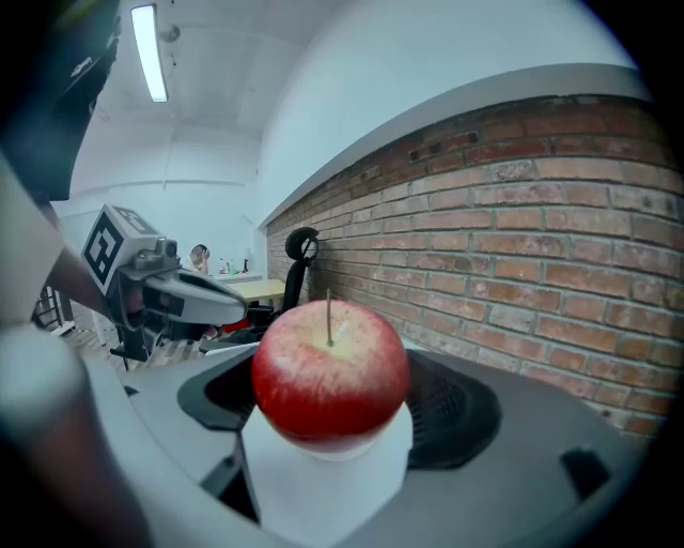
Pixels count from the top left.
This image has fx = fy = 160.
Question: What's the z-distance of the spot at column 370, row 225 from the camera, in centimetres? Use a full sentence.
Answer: From the viewpoint of this photo, the spot at column 370, row 225 is 63.6 centimetres away.

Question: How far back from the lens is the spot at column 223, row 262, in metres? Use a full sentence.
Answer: Along the camera's viewing axis, the spot at column 223, row 262 is 1.816 metres out.

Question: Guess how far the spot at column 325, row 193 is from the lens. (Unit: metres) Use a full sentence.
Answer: From the lens, the spot at column 325, row 193 is about 0.891 metres away.

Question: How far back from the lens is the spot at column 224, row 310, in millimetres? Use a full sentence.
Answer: From the lens, the spot at column 224, row 310 is about 128 millimetres away.

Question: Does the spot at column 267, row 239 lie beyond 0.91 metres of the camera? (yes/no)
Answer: Yes.

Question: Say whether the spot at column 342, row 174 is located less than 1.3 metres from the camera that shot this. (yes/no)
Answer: Yes.

